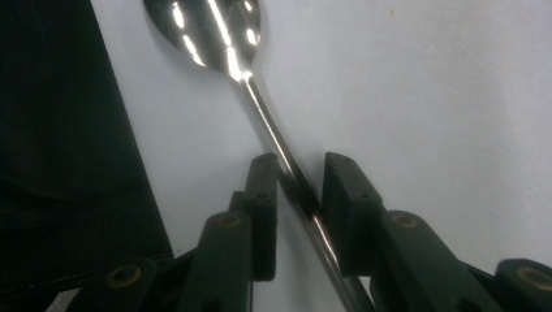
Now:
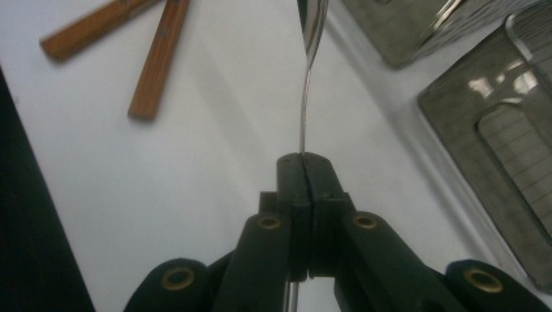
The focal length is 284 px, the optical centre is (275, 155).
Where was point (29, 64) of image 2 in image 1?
out of view
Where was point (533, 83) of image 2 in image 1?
out of view
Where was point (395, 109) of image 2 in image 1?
out of view
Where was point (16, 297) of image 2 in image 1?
[0, 44]
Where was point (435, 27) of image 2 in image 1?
out of view
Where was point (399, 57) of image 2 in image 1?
out of view
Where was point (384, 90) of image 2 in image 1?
out of view
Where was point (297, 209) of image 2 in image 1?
on the gripper
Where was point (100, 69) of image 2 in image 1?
out of view
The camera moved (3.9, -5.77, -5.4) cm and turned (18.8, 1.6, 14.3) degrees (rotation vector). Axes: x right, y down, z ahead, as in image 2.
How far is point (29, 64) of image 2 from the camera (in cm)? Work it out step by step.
Match in image 1: out of view, so can't triangulate
Depth by eye ~ 18.8 cm
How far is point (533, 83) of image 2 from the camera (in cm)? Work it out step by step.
Match in image 1: out of view, so can't triangulate
Depth by eye ~ 12.7 cm
